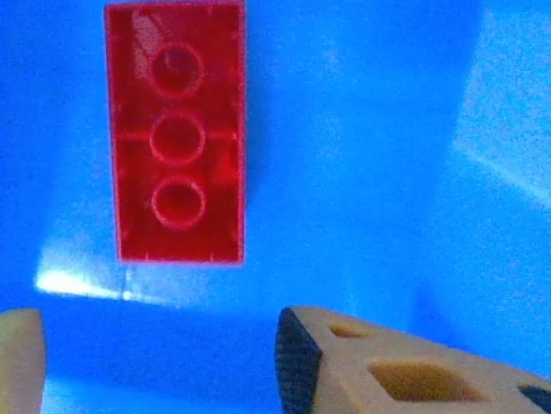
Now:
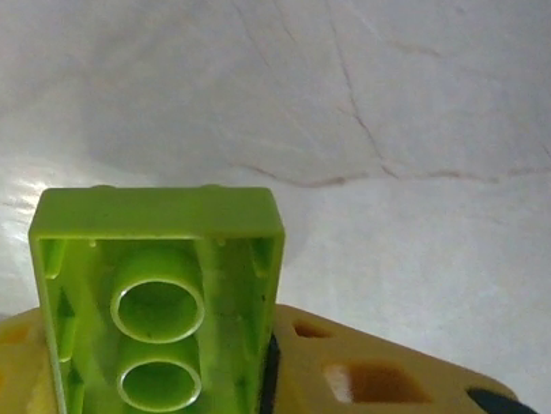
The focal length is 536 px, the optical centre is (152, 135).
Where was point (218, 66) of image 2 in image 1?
out of view
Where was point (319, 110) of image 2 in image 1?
out of view
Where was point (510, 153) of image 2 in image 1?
out of view
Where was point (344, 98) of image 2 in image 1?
out of view
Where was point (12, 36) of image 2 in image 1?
out of view
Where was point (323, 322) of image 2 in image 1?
on the gripper
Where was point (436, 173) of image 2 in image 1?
out of view
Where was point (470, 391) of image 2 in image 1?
on the gripper
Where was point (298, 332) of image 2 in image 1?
on the gripper
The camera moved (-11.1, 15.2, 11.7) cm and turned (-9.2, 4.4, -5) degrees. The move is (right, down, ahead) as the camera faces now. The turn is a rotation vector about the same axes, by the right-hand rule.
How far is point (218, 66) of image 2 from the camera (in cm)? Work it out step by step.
Same point in image 1: out of view, so can't triangulate
Depth by eye ≈ 10.8 cm
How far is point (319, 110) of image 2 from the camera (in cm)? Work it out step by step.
Same point in image 1: out of view, so can't triangulate
Depth by eye ≈ 11.0 cm
